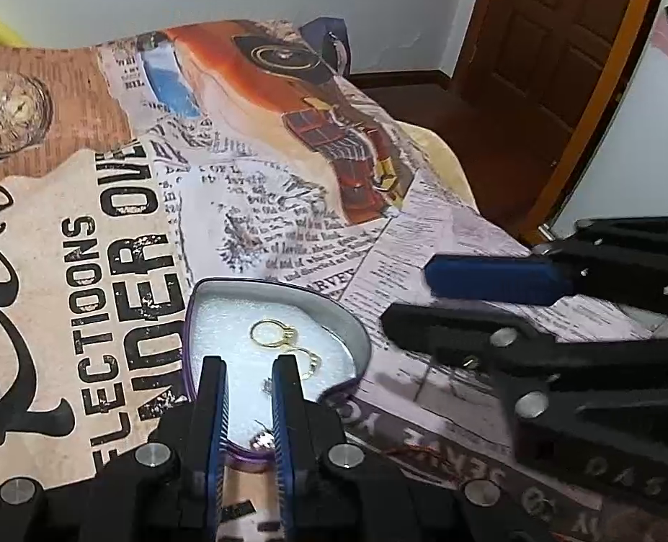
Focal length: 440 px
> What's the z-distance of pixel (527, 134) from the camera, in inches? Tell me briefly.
Pixel (527, 134) has a depth from the camera of 71.7 inches.
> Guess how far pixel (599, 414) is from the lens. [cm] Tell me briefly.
The depth of pixel (599, 414) is 8.7 centimetres.
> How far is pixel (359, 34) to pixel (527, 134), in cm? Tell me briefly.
A string stretched from pixel (359, 34) to pixel (527, 134) would measure 86.3 centimetres.
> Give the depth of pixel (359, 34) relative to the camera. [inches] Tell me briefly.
From the viewpoint of this photo, pixel (359, 34) is 65.5 inches away.
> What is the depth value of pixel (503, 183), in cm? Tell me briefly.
The range from the camera to pixel (503, 183) is 164.8 centimetres.
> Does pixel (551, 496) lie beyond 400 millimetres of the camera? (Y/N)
N
